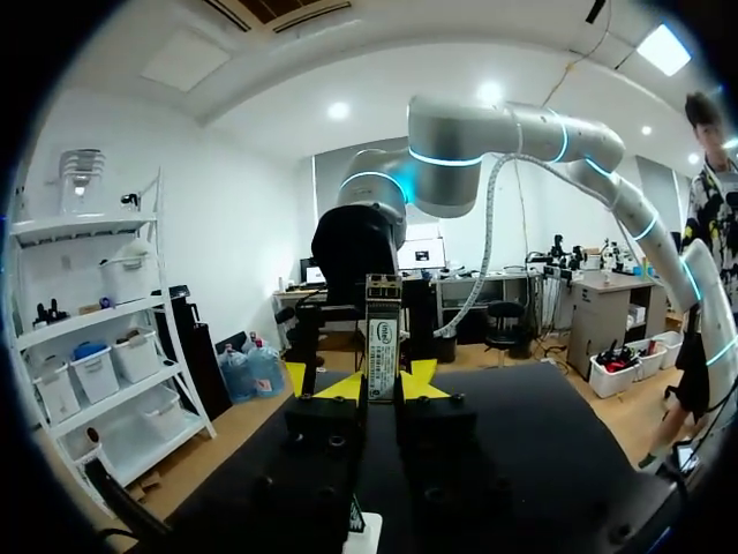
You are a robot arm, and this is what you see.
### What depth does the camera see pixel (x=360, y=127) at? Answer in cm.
Its depth is about 240 cm.

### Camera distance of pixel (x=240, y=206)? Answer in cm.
The depth is 219 cm.

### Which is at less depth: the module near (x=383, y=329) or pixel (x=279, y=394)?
The module near (x=383, y=329), I think.

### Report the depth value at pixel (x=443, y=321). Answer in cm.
Approximately 255 cm.

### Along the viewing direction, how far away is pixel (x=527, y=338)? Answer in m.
1.77 m from the camera.

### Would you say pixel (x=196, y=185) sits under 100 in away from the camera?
Yes.

